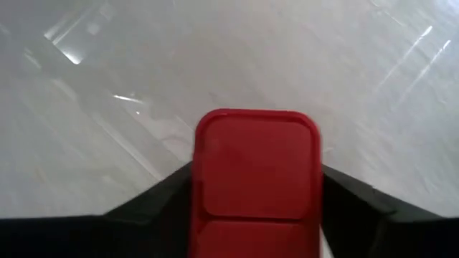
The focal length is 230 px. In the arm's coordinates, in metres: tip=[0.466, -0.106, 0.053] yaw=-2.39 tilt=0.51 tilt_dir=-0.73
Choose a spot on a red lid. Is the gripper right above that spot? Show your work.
Red lid: pixel (256, 165)
Spot straight below the gripper: (254, 169)
Gap right in the image ≈ -0.001 m
Gap up in the image ≈ 0.002 m
Image right, in the arm's axes = (cos(yaw), sin(yaw)) = (cos(-2.39), sin(-2.39)) = (-0.731, -0.683)
Image up, in the arm's axes = (-sin(yaw), cos(yaw)) = (0.683, -0.731)
Move = gap right × image right + gap up × image up = -0.001 × (-0.731, -0.683) + 0.002 × (0.683, -0.731) = (0.002, -0.001) m
Target = tip + move = (0.466, -0.106) + (0.002, -0.001) = (0.468, -0.107) m
Length of the move = √(0.002² + (-0.001)²) = 0.002 m
Lined up (within 0.02 m)? 0.002 < 0.02, so yes
